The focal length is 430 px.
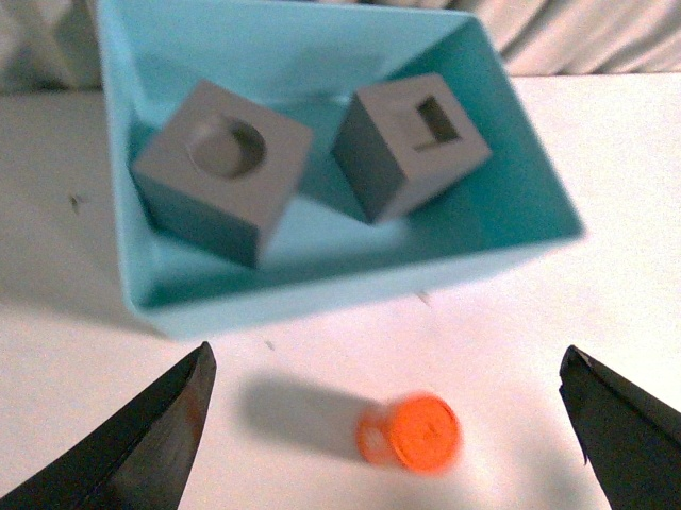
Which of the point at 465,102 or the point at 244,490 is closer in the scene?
the point at 244,490

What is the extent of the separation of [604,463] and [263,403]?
0.259 m

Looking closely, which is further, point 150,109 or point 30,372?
point 150,109

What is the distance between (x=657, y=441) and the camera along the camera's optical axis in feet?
0.240

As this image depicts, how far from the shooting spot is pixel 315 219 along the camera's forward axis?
375 millimetres

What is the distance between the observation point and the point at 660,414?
7.6 cm

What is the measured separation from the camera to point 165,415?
0.076 m

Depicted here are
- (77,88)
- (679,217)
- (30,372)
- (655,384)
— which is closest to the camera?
(30,372)

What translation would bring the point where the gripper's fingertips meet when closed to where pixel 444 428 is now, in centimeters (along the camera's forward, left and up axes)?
(15.3, -5.4, -7.9)

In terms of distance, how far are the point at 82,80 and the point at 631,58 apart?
0.674 meters

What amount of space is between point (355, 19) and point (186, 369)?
1.164 feet

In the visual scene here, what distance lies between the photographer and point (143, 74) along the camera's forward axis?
34.3cm

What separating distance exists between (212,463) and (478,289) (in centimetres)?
26.8

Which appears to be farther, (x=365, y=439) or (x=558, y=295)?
(x=558, y=295)

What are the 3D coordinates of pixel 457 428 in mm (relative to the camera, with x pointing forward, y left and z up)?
(257, -71, -102)

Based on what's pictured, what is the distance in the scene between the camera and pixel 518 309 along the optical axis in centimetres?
40.4

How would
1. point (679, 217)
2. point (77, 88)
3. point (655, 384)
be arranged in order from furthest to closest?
point (679, 217) > point (655, 384) > point (77, 88)

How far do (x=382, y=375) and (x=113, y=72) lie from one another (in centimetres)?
28.8

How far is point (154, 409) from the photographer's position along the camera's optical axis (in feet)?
0.250

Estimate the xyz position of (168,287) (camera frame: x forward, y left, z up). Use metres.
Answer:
(0.319, 0.129, -0.020)

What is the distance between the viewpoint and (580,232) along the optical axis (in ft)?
1.050

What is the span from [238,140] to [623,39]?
1.718 feet

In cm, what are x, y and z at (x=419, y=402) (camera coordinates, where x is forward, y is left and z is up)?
(25.6, -4.8, -8.5)

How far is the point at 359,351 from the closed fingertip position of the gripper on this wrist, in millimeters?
249

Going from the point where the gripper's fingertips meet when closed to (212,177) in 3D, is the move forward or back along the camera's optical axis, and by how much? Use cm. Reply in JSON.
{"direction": "forward", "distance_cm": 16.8}

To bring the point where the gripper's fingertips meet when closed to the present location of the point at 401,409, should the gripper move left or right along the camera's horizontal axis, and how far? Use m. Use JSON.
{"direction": "right", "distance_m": 0.028}

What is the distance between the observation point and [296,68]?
387mm
